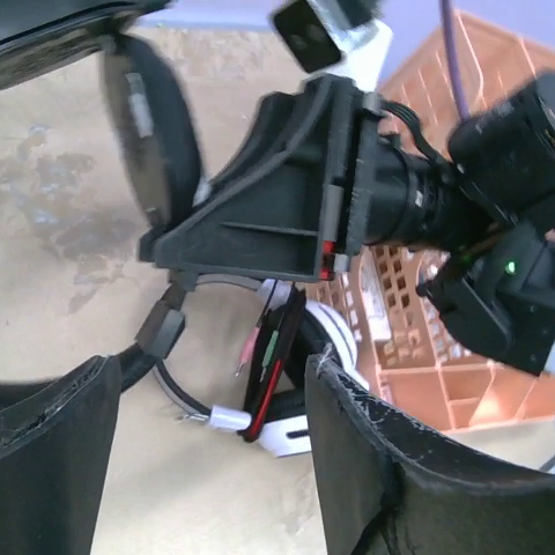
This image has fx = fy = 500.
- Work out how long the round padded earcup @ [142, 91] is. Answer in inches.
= 3.1
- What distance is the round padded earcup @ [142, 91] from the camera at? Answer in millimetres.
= 199
